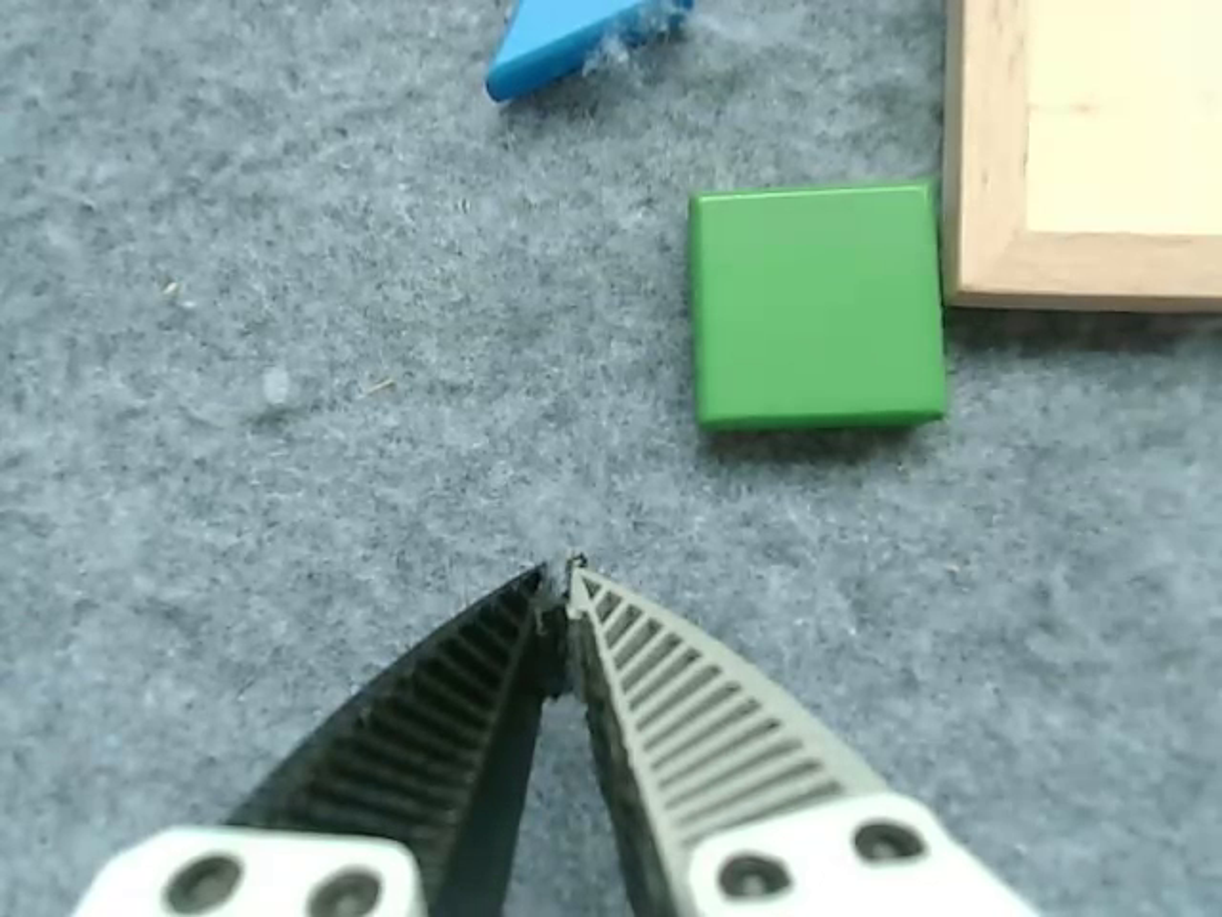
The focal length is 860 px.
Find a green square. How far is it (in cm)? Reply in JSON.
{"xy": [820, 308], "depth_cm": 12.4}
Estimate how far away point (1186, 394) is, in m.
0.129
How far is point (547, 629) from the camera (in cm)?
12.1
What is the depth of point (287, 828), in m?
0.079
